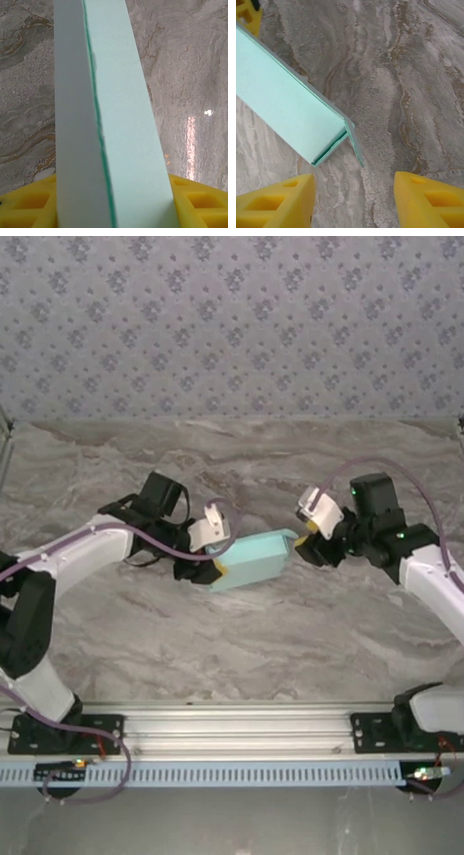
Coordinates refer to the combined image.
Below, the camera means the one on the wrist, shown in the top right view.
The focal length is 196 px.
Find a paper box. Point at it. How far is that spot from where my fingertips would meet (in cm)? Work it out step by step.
Where the fingertips would meet: at (354, 181), depth ≈ 9.3 cm
Paper box: at (267, 83), depth ≈ 13.5 cm
Forward = object depth - fingertip depth = 13.5 - 9.3 = 4.2 cm
Right of the fingertips ≈ -6.0 cm
Down from the fingertips ≈ -5.2 cm
Total distance = √(forward² + right² + down²) = √(4.2² + (-6.0)² + (-5.2)²) = 9.0 cm
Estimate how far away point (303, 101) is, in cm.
13.4
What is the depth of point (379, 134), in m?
0.26
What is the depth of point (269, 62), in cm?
13.9
